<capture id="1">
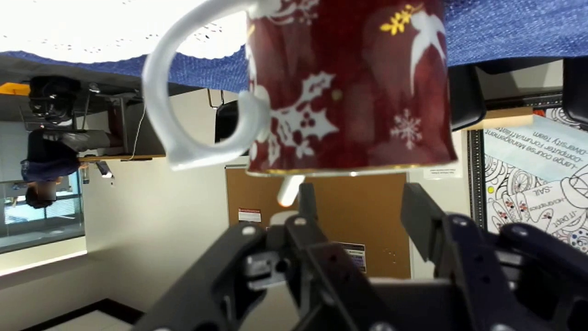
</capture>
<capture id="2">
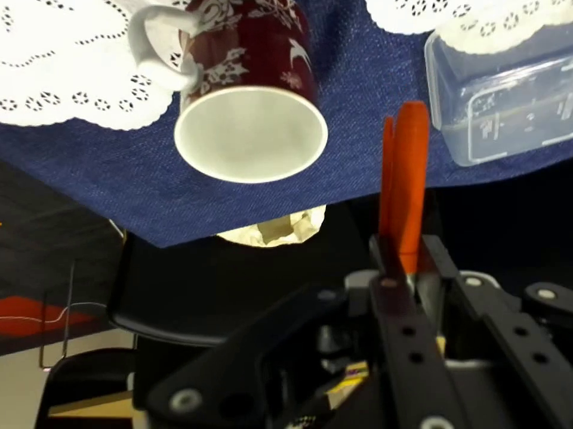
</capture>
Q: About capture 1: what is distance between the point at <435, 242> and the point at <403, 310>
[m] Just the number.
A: 0.06
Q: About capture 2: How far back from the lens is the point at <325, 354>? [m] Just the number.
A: 0.12
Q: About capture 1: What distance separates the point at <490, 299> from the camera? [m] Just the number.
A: 0.08
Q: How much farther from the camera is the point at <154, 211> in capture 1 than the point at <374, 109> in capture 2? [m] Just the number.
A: 3.58
